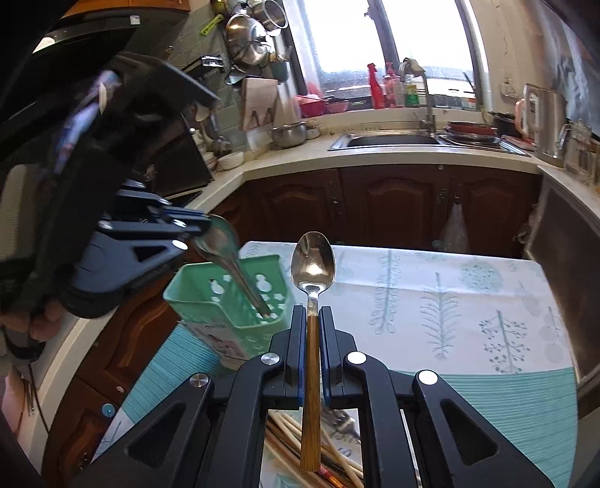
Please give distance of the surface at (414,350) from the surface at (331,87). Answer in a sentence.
The 3D distance between the surface at (414,350) and the surface at (331,87) comes to 138.6 cm.
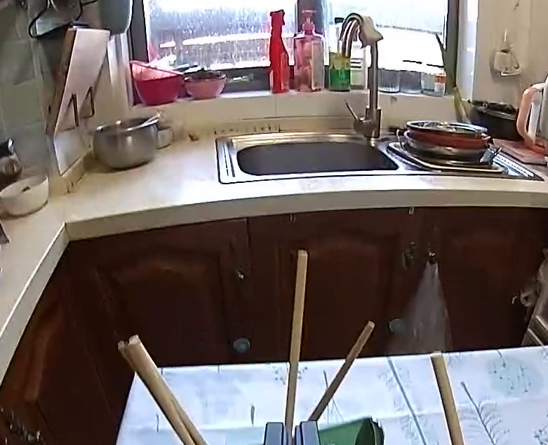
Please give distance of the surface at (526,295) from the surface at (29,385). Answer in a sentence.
The 3D distance between the surface at (526,295) and the surface at (29,385) comes to 112.8 cm.
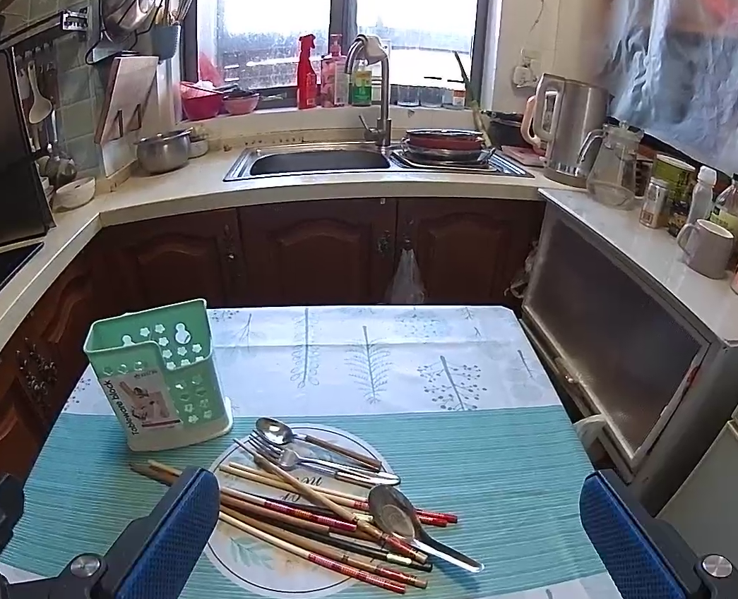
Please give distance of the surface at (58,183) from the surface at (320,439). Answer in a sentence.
The 3D distance between the surface at (58,183) and the surface at (320,439) comes to 108.6 cm.
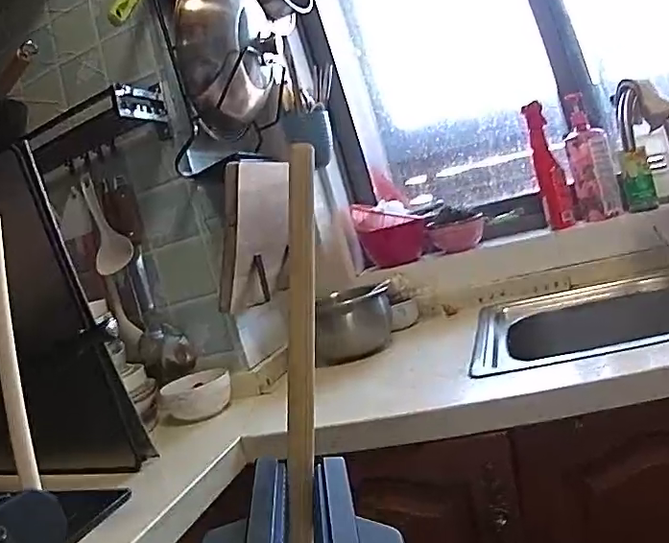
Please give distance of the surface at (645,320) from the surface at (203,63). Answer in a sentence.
The 3D distance between the surface at (645,320) and the surface at (203,63) comes to 81.2 cm.
